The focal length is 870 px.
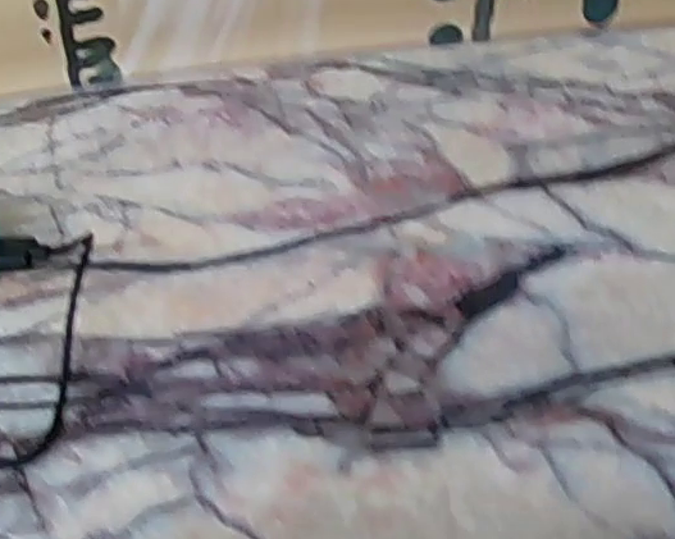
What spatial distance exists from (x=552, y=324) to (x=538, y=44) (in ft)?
0.629

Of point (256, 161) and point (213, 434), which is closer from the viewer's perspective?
point (213, 434)

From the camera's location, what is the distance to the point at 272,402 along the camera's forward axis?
10.24 inches

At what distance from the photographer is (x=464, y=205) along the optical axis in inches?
12.68

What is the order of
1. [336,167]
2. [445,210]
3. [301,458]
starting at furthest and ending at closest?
[336,167]
[445,210]
[301,458]

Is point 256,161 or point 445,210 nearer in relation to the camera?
point 445,210

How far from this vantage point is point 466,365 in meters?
0.263

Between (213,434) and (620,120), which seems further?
(620,120)

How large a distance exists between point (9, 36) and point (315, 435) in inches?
12.25

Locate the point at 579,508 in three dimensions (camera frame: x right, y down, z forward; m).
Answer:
(0.064, 0.065, 0.219)

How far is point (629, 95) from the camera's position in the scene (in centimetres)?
36.9

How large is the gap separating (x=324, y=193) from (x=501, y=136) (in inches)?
3.15

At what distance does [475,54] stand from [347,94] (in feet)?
0.228

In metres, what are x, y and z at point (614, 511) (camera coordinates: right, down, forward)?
(0.073, 0.066, 0.217)

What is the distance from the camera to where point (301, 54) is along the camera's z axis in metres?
0.454

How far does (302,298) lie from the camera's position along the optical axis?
29.2 centimetres

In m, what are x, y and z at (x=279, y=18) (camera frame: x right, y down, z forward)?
(-0.031, -0.132, 0.442)

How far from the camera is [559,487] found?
22.5cm

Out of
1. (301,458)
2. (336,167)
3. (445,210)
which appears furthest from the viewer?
(336,167)

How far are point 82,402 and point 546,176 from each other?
0.193 meters

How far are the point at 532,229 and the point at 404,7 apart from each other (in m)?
0.186

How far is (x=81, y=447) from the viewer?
9.90 inches

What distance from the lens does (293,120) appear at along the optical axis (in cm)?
37.9
